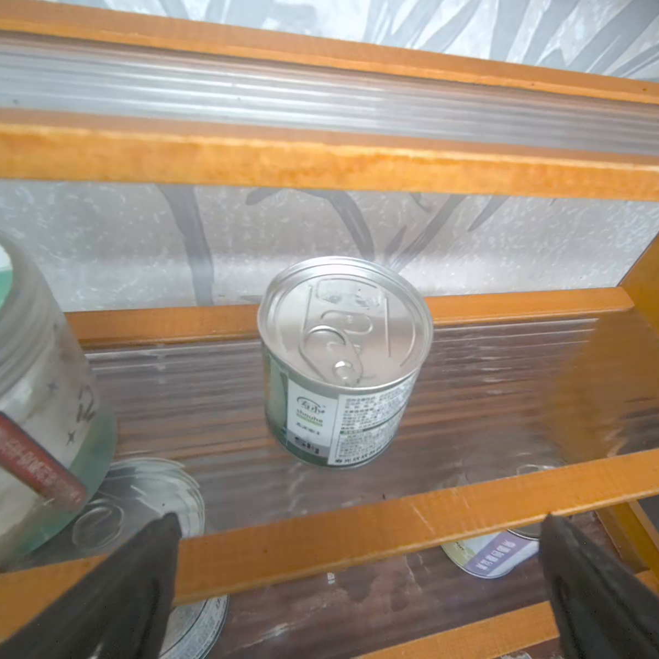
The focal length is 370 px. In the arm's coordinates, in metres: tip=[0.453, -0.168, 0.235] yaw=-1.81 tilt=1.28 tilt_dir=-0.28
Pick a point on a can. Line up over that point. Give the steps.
Can: at (345, 319)
Where the gripper would land: (329, 607)
Error right in the picture: about -0.004 m
Error up in the picture: about 0.084 m
Picture right, in the arm's axes = (cos(yaw), sin(yaw)) = (cos(-1.81), sin(-1.81)) = (-0.237, -0.972)
Picture up, in the arm's axes = (-sin(yaw), cos(yaw)) = (0.972, -0.237)
Move = error right * picture right + error up * picture up = -0.004 * (-0.237, -0.972) + 0.084 * (0.972, -0.237) = (0.083, -0.016) m
New position = tip + move = (0.453, -0.168) + (0.083, -0.016) = (0.536, -0.184) m
Length of the move = sqrt(0.083^2 + (-0.016)^2) = 0.085 m
Lined up before moving (within 0.02 m)? 0.085 >= 0.02, so no
